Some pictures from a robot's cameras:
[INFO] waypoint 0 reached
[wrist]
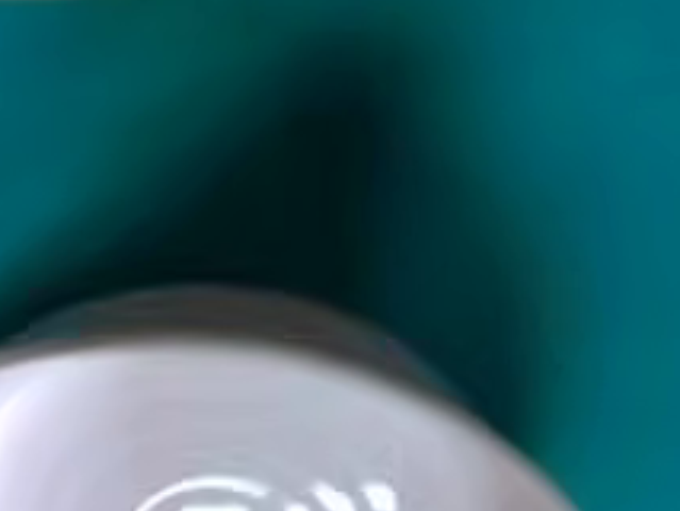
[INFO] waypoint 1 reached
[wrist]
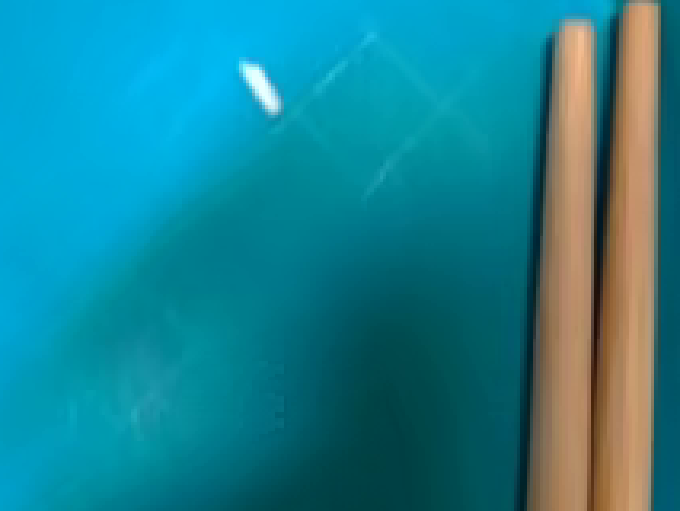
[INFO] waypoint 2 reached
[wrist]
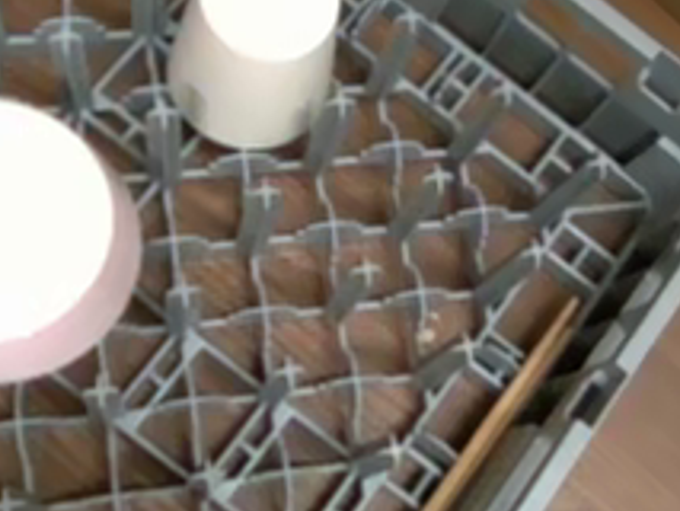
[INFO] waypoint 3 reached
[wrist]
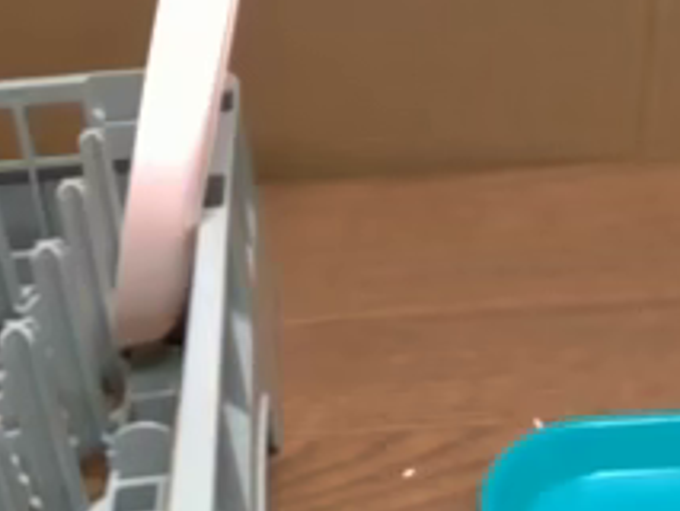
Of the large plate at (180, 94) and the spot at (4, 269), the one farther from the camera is the spot at (4, 269).
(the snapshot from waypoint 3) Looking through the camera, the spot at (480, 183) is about 0.610 m away.
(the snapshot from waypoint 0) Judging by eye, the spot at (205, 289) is 0.159 m from the camera.
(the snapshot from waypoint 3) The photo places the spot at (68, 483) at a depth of 0.330 m.
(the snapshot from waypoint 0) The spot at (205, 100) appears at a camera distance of 0.151 m.
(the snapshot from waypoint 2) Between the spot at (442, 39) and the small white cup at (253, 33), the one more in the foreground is the small white cup at (253, 33).
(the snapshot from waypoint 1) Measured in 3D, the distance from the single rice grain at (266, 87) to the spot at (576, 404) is 0.049 m.
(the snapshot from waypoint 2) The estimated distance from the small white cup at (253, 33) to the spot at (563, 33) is 0.157 m.
